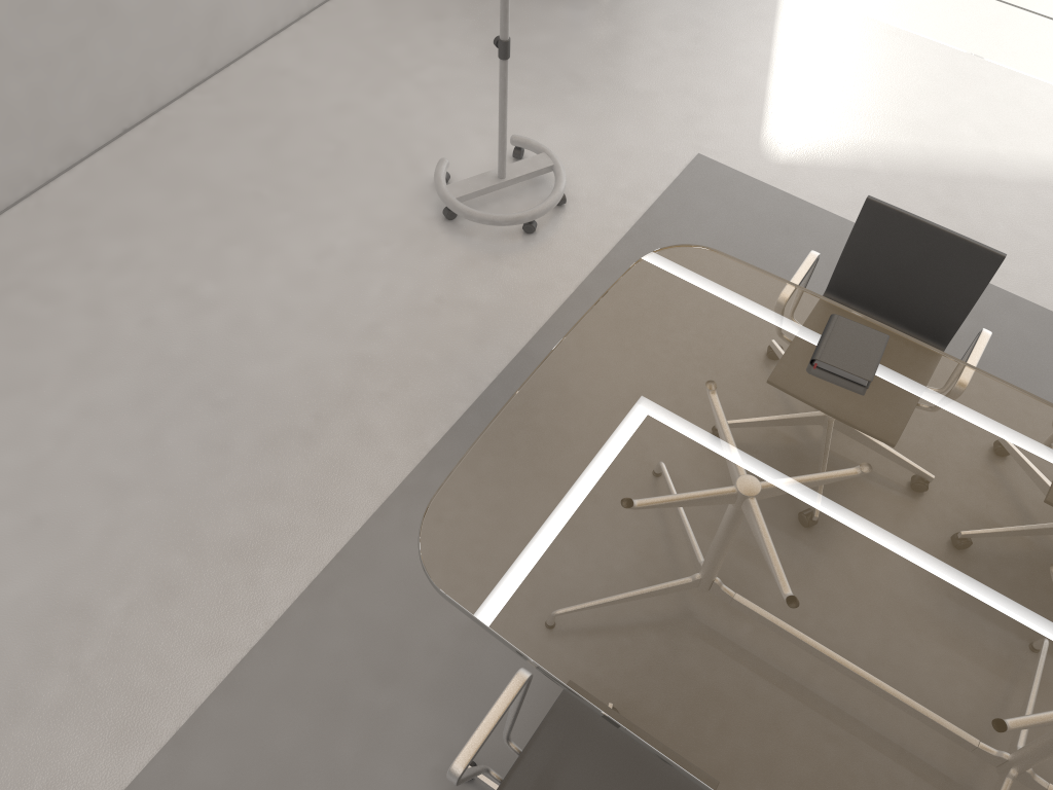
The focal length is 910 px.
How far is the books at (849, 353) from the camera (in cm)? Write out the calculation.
Edge pixels: (818, 341), (878, 366)
True size ~ 17.3 cm
Size in the image = sqrt((878 - 818)**2 + (366 - 341)**2) = 65 px
Distance from the camera = focal length * true size / size in the image = 910 * 17.3 / 65 = 242.2 cm
